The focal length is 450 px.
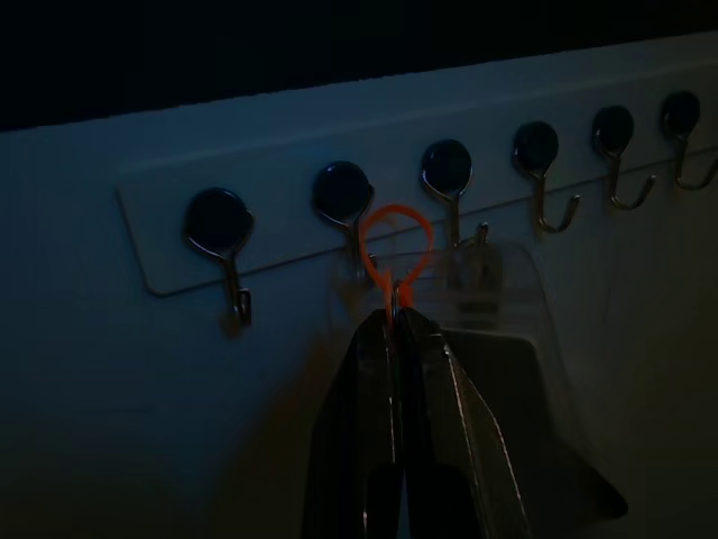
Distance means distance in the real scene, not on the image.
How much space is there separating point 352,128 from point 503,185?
0.229ft

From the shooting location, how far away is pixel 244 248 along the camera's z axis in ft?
0.515

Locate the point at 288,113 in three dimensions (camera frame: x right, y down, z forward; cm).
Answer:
(-2.5, -5.5, 15.7)

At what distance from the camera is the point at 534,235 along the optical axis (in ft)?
0.653

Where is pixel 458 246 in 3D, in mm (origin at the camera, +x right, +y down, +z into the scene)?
(41, -10, 185)

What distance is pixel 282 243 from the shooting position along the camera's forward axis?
6.33 inches

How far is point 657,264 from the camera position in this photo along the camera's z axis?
0.746 feet

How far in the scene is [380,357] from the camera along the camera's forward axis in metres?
0.086

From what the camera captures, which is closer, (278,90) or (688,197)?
(278,90)

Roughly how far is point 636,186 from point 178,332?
21.5 centimetres

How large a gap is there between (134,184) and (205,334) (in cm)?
5.5

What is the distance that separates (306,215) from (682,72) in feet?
0.657

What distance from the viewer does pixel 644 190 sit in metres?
0.217

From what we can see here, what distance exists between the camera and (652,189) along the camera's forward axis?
8.65 inches

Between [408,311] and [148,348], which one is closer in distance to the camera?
[408,311]

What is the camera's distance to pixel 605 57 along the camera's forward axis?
0.663 feet
